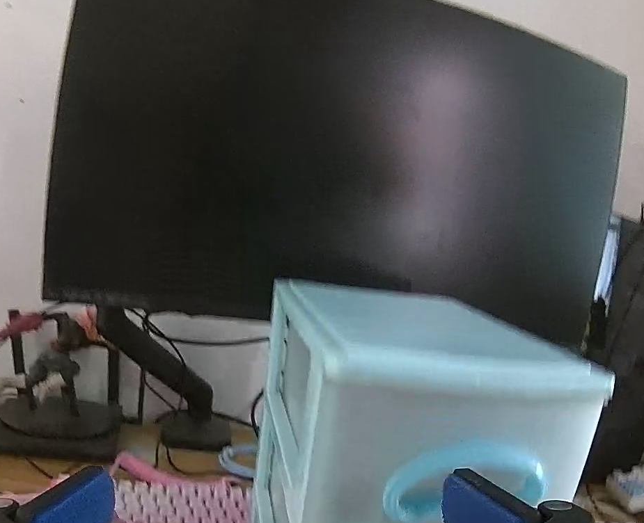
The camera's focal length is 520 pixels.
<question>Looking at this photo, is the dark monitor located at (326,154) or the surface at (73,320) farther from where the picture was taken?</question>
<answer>the surface at (73,320)</answer>
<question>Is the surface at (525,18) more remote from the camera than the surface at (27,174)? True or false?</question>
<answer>true</answer>
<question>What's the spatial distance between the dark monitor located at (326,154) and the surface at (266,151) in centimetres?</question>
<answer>5 centimeters</answer>
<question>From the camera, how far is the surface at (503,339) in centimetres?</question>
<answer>29 centimeters</answer>
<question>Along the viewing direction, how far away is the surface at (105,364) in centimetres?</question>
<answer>72 centimeters</answer>
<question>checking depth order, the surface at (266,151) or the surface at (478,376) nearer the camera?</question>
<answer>the surface at (478,376)</answer>
